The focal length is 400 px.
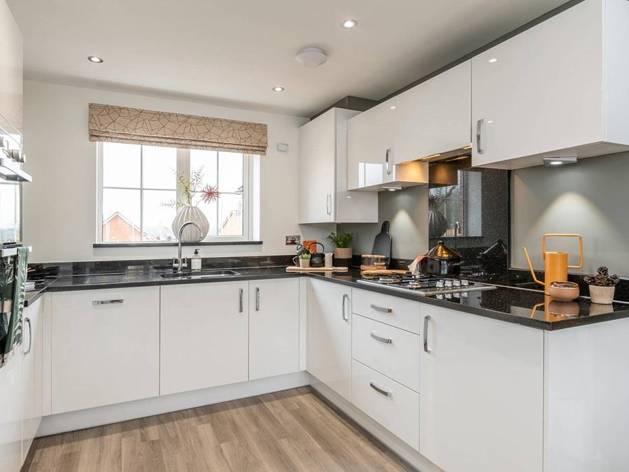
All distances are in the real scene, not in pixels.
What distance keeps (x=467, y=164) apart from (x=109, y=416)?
2827 mm

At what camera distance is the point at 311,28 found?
2203mm

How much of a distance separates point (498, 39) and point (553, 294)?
1439mm

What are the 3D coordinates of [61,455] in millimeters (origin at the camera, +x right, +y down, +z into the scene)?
(-1401, 1217, 2203)

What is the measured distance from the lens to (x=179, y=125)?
10.8 ft

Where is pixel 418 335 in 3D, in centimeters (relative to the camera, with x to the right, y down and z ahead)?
(51, 49, 199)

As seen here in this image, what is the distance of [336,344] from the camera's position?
108 inches

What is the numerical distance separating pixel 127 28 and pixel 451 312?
7.32 feet

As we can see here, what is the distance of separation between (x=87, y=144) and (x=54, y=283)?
1.14 meters

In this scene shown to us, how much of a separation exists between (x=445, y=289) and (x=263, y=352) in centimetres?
148

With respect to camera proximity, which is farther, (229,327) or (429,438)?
(229,327)

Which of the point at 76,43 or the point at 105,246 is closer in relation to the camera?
the point at 76,43

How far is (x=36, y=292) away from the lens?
2.07 meters

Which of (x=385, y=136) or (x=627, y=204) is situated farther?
(x=385, y=136)

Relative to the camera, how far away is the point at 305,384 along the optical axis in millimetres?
3232

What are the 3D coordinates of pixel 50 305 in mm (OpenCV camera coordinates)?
(-1559, 407, 2341)

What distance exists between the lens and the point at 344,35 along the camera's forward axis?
2.28 m

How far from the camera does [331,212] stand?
3.27 meters

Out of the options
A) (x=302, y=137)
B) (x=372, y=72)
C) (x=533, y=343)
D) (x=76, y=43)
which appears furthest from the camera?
(x=302, y=137)

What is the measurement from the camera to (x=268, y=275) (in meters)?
2.98

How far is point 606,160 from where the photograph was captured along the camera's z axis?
1856mm

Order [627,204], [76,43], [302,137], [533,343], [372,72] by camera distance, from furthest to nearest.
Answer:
1. [302,137]
2. [372,72]
3. [76,43]
4. [627,204]
5. [533,343]

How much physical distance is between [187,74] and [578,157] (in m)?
2.44
